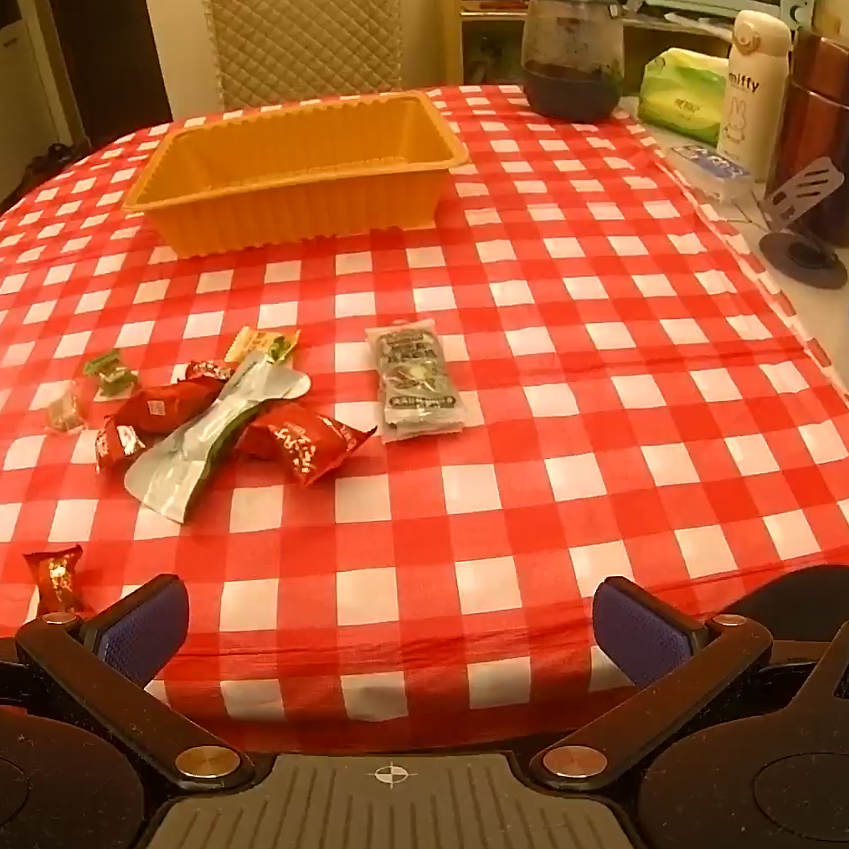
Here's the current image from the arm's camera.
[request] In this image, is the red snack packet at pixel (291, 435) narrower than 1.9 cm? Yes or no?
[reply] no
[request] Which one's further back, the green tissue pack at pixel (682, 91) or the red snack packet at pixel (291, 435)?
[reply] The green tissue pack, it's more distant.
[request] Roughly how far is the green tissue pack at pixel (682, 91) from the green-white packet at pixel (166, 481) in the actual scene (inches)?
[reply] Best guess: 28.5 in.
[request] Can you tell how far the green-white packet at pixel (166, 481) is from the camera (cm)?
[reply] Looks like 32.3 cm.
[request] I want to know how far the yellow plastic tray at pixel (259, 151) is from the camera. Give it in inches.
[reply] Looks like 23.4 in.
